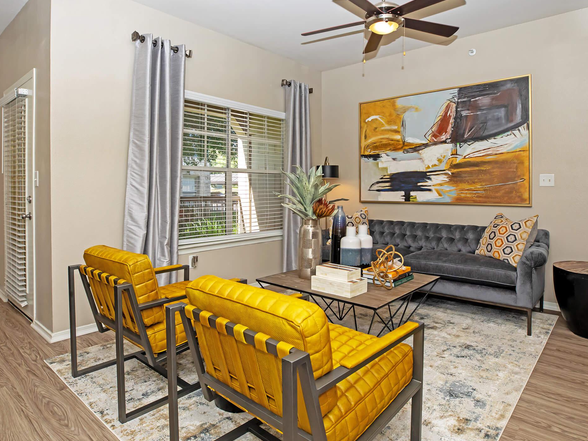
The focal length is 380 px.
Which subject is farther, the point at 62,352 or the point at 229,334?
the point at 62,352

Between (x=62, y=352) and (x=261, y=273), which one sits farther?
(x=261, y=273)

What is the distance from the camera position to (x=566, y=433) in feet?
6.02

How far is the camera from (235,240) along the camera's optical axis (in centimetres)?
450

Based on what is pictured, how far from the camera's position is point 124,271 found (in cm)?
199

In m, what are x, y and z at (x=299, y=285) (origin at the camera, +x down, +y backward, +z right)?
(0.46, -2.74, 0.04)

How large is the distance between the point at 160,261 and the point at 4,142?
6.87 ft

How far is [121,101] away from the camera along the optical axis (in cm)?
346

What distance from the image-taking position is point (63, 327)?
322 centimetres

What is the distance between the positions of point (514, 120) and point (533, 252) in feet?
5.05

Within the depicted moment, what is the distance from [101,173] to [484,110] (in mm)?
3859

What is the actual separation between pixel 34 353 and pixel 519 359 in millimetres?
3478

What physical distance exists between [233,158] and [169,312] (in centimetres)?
312

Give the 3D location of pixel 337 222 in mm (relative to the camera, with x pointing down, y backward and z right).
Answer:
(15, -2969, 345)

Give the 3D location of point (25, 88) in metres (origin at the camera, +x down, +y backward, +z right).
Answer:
(-1.14, -3.44, -2.32)

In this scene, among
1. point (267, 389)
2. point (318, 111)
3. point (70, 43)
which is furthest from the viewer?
point (318, 111)

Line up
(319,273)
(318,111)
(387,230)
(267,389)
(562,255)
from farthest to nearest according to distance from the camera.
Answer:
(318,111)
(387,230)
(562,255)
(319,273)
(267,389)

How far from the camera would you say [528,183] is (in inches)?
151

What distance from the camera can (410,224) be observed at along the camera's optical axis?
14.9 feet

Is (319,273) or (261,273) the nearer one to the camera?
(319,273)

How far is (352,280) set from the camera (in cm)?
246

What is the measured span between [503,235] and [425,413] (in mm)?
2216

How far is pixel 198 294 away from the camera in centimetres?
146
